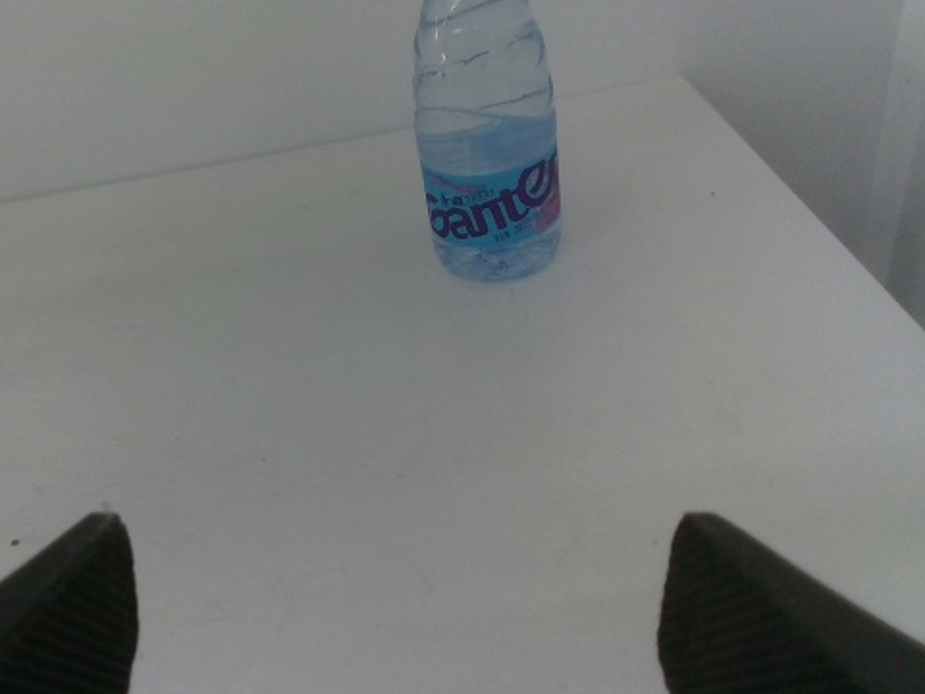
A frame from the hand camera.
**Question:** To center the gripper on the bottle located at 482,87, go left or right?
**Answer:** right

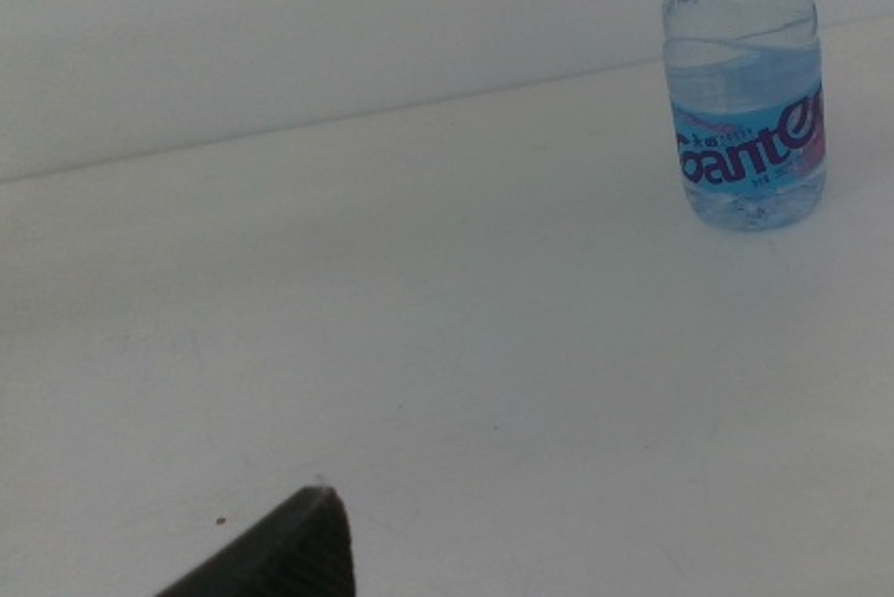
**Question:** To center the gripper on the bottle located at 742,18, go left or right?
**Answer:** right

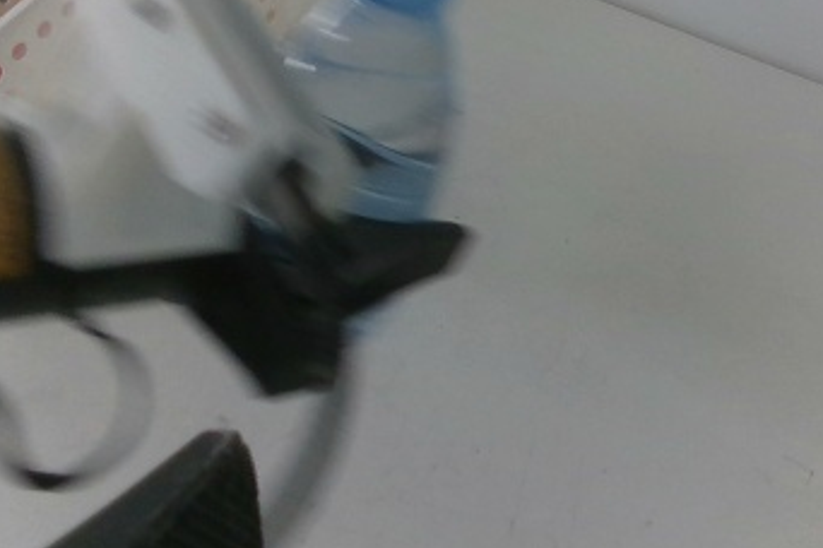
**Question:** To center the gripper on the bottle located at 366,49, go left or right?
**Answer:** left

